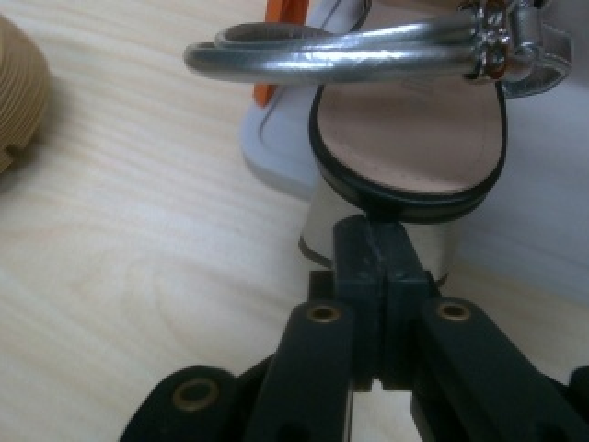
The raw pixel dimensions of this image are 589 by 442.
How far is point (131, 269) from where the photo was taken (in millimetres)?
172

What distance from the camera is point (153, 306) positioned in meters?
0.165

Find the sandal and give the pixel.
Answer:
(400, 118)

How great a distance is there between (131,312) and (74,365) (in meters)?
0.027

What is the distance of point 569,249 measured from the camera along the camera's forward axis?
14.7 cm

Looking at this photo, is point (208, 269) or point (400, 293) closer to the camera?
point (400, 293)

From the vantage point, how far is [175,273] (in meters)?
0.170

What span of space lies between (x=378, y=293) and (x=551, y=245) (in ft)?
0.364

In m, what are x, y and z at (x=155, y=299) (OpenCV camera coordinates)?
(-0.055, 0.031, 0.166)

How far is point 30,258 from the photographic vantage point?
17.8cm

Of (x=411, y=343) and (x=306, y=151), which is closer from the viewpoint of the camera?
(x=411, y=343)

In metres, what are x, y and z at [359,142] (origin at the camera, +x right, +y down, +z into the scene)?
(0.016, -0.019, 0.095)

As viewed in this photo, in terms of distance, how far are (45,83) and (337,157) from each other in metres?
0.160

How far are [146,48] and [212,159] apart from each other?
0.273 ft

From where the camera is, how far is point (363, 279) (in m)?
0.078

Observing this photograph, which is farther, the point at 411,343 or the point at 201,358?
the point at 201,358

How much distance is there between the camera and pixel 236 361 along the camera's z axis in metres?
0.153

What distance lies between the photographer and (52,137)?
0.666 feet
